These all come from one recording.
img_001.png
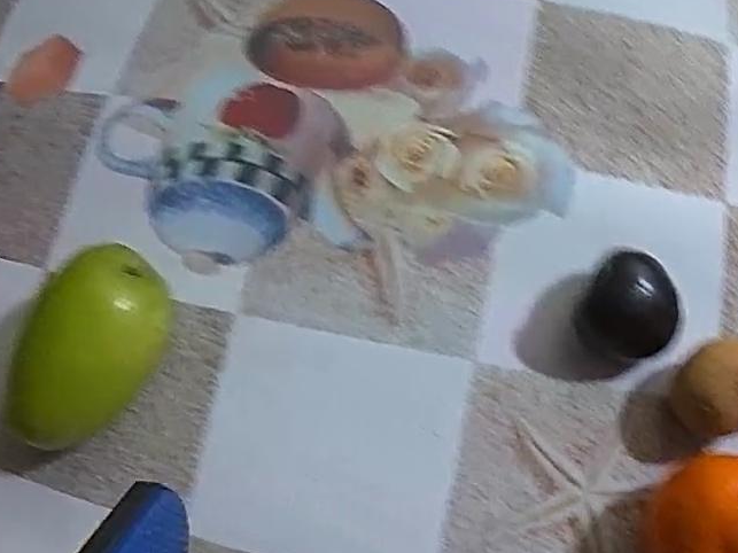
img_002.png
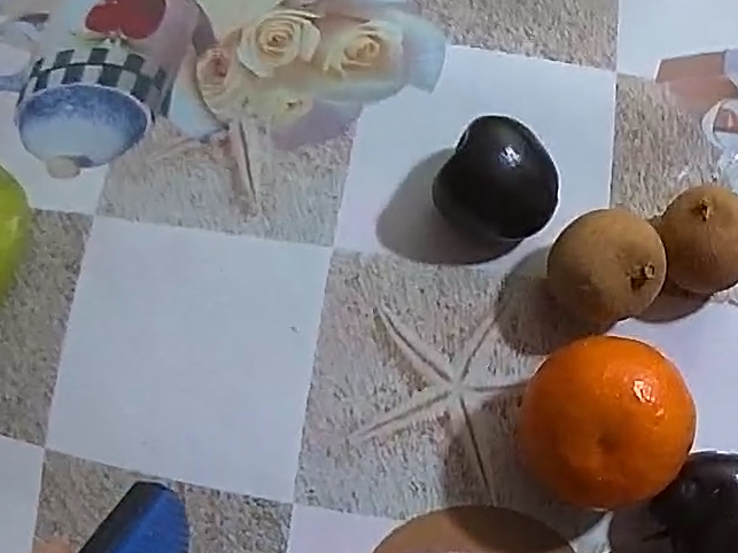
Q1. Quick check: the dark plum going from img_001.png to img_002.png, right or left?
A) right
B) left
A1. B) left

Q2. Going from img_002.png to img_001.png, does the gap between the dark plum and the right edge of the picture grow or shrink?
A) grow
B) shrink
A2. B) shrink

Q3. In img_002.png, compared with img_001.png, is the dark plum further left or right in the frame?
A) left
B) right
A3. A) left

